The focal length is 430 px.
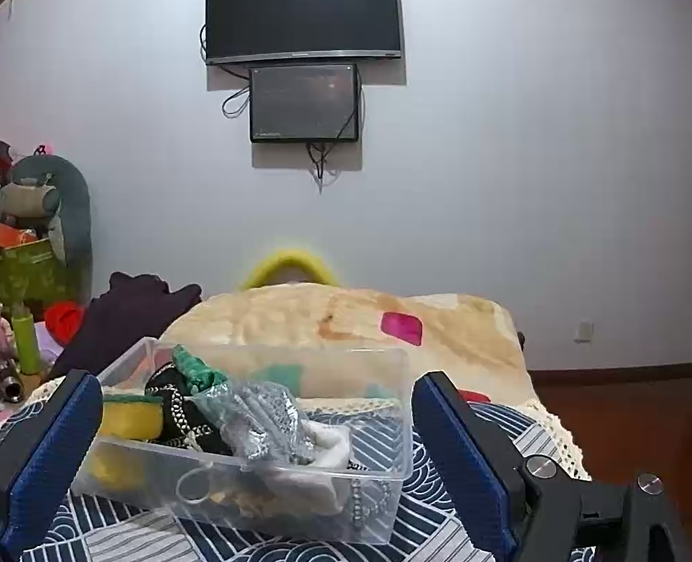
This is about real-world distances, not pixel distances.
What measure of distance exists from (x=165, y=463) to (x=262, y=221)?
144.8cm

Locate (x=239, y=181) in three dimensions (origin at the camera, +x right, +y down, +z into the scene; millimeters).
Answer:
(-401, -385, 1592)

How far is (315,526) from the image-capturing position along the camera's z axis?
0.810 ft

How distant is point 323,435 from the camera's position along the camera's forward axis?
26.5cm

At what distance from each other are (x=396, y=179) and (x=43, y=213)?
142.5 cm

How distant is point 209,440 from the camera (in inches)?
10.75

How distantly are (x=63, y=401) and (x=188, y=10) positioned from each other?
180.7 cm

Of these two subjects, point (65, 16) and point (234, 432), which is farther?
point (65, 16)

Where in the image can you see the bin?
(337, 508)

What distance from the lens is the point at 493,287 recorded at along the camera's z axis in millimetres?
1663

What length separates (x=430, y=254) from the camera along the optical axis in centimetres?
163.8

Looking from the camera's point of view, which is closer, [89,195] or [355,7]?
[355,7]

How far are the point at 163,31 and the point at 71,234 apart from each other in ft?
3.064

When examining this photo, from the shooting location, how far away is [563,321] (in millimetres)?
1690

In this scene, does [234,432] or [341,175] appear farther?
[341,175]

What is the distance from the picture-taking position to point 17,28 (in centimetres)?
138.7

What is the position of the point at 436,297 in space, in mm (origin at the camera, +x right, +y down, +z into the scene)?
(208, 37, 971)

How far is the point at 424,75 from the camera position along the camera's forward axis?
4.787 feet
